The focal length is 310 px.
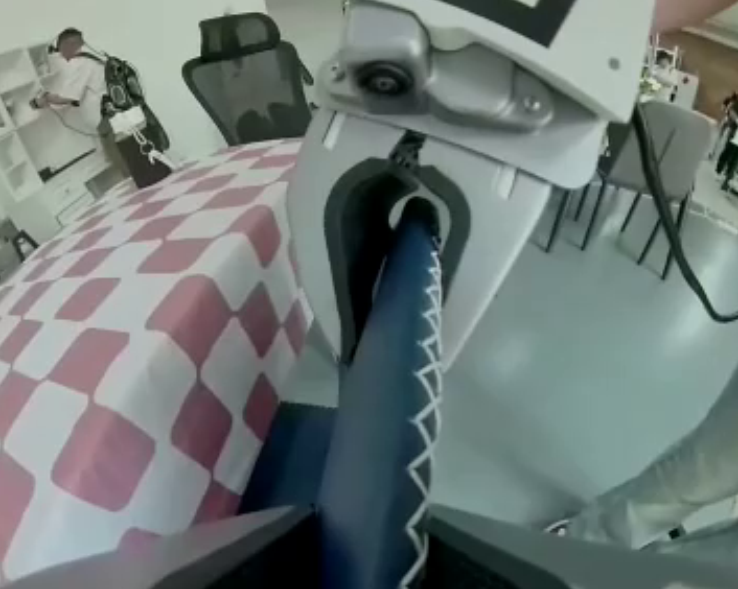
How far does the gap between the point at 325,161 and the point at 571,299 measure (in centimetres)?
143.3

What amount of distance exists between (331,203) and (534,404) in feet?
3.395

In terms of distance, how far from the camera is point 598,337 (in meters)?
1.089

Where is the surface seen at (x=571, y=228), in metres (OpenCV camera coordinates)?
(1.138, -0.408, 1.647)

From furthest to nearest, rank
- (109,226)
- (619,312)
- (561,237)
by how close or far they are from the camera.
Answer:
1. (561,237)
2. (619,312)
3. (109,226)

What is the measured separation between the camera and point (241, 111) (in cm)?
114.1

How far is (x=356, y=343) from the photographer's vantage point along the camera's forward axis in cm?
14.0

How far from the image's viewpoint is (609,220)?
1708 millimetres

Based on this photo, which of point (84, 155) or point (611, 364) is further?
point (84, 155)

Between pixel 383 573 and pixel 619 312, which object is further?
pixel 619 312

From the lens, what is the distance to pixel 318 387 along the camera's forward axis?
1.016m

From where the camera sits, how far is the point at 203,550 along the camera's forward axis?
0.178 ft

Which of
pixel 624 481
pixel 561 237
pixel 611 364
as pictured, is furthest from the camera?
pixel 561 237

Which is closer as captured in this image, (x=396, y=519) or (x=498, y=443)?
(x=396, y=519)

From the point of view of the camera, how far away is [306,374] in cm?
105.9

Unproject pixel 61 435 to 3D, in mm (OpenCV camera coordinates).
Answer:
(-215, 88, 145)

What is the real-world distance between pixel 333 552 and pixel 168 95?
335.3cm

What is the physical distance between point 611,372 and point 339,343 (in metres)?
1.244

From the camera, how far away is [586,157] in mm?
95

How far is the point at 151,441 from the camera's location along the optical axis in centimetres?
18.9

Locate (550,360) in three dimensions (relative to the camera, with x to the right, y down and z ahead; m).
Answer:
(0.659, 0.215, 1.032)

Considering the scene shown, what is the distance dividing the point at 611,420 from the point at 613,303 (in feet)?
1.968

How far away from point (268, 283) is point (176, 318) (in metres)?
0.147
